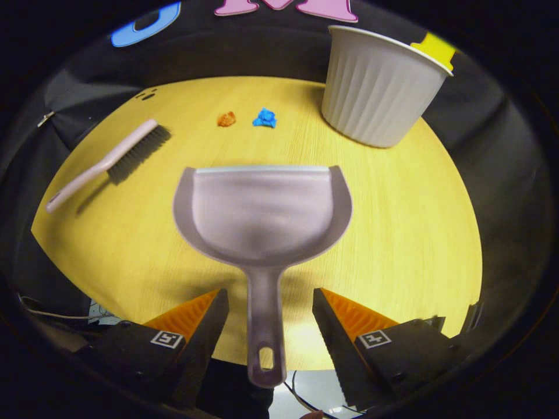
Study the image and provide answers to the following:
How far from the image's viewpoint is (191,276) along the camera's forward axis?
18.8cm

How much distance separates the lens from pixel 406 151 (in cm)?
31.8

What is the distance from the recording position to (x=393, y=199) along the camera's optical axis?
0.841 feet

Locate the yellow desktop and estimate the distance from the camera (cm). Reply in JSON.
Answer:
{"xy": [410, 233], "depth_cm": 23.1}

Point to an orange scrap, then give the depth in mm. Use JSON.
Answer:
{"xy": [226, 119], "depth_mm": 313}

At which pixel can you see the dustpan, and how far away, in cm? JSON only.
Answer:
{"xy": [263, 212], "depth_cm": 22.5}

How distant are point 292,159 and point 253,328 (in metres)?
0.257

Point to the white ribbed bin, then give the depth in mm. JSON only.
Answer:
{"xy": [377, 90], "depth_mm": 186}

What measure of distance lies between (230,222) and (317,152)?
0.617 feet

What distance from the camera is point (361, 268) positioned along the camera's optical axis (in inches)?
8.06

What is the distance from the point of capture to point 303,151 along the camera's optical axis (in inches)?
11.41

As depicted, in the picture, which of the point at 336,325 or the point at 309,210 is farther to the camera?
the point at 309,210

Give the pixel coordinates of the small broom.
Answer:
[110,163]

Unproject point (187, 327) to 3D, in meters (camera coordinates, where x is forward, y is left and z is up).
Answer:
(0.078, 0.053, -0.078)

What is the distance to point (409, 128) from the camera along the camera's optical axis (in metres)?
0.247

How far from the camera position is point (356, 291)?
0.191 meters

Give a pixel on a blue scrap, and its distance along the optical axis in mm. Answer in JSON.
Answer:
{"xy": [265, 117], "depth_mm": 311}

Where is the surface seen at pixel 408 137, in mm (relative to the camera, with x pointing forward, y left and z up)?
(345, -319, 204)

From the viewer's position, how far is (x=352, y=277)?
199 mm

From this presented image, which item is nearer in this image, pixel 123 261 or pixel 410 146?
pixel 123 261

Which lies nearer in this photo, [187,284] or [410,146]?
[187,284]

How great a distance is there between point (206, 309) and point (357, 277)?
175 mm

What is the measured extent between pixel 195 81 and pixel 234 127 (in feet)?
1.312
